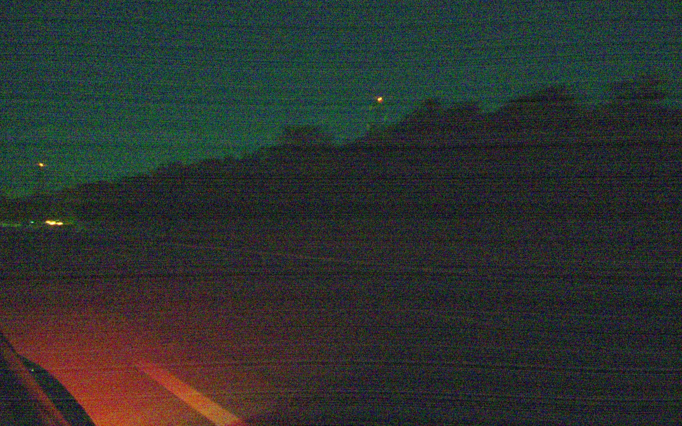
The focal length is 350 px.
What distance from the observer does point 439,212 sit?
4118cm

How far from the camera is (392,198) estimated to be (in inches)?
1664

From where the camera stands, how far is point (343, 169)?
56.9 meters

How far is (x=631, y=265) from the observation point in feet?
24.3

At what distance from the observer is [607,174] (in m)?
31.1

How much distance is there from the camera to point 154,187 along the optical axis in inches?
3005

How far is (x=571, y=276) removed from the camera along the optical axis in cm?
755

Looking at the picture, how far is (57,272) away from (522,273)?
11.8 metres

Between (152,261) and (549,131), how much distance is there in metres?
33.8

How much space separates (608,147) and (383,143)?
101 ft

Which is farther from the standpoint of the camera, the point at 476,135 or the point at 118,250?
the point at 476,135

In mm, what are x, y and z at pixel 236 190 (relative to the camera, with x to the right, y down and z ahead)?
(-16973, -3565, 60633)

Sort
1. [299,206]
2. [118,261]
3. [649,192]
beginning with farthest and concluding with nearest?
[299,206], [649,192], [118,261]

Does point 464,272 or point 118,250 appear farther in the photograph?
point 118,250

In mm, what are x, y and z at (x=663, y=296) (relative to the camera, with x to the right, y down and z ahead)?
(5411, 1359, 5845)

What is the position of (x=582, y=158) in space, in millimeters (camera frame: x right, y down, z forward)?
(21916, -4644, 31500)

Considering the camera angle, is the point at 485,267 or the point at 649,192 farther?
the point at 649,192

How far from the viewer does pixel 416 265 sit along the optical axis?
981 cm

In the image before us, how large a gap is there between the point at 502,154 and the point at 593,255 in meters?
29.8

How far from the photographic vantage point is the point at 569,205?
32.4 meters

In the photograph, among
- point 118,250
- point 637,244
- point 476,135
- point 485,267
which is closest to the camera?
point 637,244

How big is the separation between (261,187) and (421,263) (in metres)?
47.5

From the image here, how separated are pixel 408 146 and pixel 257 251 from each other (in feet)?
148
